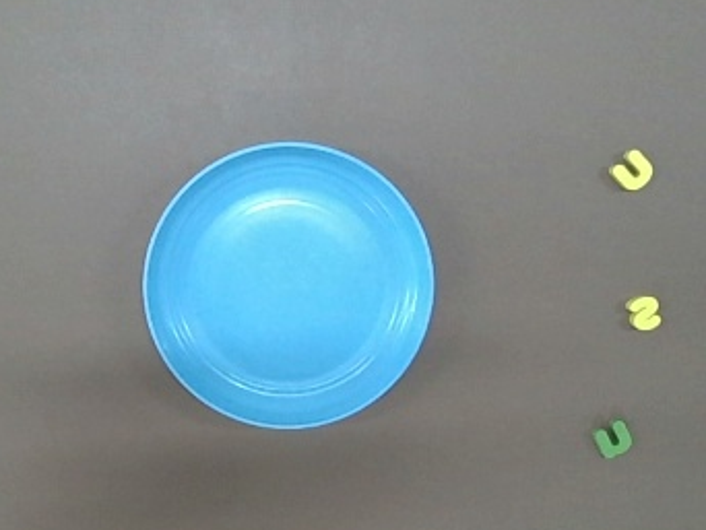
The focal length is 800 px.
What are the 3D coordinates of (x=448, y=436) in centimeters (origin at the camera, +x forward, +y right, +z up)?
(59.6, 6.9, -12.6)

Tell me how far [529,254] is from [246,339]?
0.210 meters

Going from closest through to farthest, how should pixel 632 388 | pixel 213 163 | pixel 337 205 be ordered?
1. pixel 213 163
2. pixel 337 205
3. pixel 632 388

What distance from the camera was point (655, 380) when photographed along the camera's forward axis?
2.011 ft

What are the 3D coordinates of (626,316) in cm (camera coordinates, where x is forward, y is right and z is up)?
(60.5, 19.5, -3.8)

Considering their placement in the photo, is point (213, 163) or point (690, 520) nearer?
point (213, 163)

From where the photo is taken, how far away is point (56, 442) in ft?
1.825

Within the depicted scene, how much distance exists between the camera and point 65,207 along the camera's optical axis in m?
0.542

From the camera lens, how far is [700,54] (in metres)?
0.594

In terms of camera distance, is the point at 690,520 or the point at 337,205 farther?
the point at 690,520

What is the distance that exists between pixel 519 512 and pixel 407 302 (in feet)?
0.612

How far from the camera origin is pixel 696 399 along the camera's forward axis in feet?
2.029

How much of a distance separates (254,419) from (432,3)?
1.019 feet

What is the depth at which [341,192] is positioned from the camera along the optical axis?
0.558m

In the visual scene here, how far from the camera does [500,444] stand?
0.601 meters

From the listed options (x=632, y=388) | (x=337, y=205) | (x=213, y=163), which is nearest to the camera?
(x=213, y=163)

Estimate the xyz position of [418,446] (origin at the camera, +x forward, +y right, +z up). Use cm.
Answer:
(59.3, 4.6, -13.4)

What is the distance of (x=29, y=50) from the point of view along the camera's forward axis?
0.529 meters

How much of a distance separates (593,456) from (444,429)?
11.4cm

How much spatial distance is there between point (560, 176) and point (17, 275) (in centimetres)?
39.0

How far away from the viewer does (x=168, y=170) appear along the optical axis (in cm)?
55.0

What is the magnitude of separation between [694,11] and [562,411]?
0.963 feet
